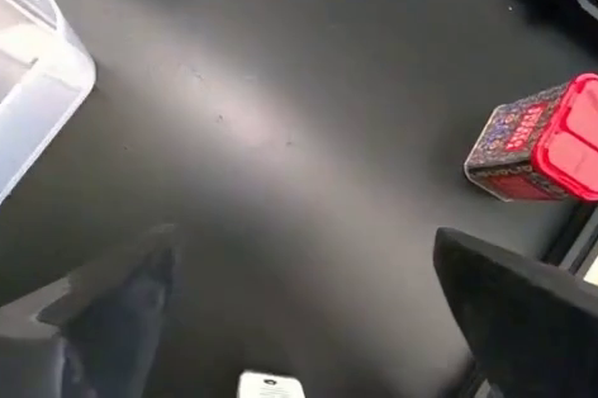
> Is the lid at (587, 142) located left or right of the gripper in the camera view?
A. right
B. left
A.
> How should the gripper move laterally to back off from the red spice box at (553, 146): to the right or to the left?
A. left
B. right
A.
